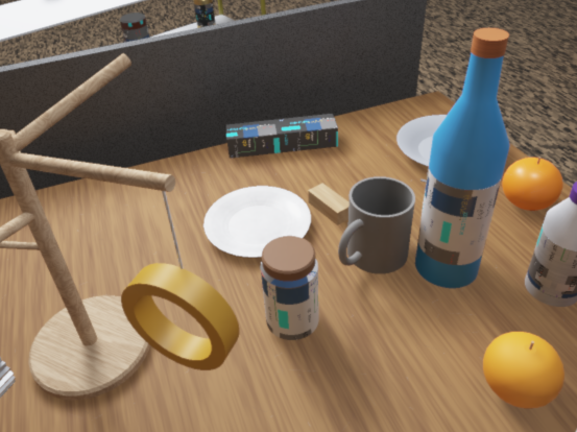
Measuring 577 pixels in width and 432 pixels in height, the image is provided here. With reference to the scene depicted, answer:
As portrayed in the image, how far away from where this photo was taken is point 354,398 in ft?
1.820

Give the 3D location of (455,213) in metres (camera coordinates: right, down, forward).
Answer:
(0.179, -0.003, 0.586)

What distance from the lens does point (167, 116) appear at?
3.125ft

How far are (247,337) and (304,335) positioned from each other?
0.214ft

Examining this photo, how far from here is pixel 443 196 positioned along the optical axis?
0.581 m

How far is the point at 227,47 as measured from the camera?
91.6 centimetres

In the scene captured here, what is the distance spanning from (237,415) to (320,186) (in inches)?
14.06

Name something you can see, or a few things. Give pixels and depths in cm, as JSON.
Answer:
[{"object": "bottle", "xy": [464, 171], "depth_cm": 54.9}, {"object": "jar", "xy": [290, 287], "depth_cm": 54.7}, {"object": "mug", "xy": [378, 233], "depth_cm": 63.8}, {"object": "plate", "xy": [255, 219], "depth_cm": 76.5}]

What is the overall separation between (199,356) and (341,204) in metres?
0.355

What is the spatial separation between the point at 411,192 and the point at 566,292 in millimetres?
200

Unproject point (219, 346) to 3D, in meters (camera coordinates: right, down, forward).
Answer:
(-0.055, 0.104, 0.429)

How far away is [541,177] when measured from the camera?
28.16 inches

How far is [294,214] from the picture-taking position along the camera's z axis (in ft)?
2.494

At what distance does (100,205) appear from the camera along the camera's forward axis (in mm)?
812

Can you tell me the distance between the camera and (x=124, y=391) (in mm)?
568
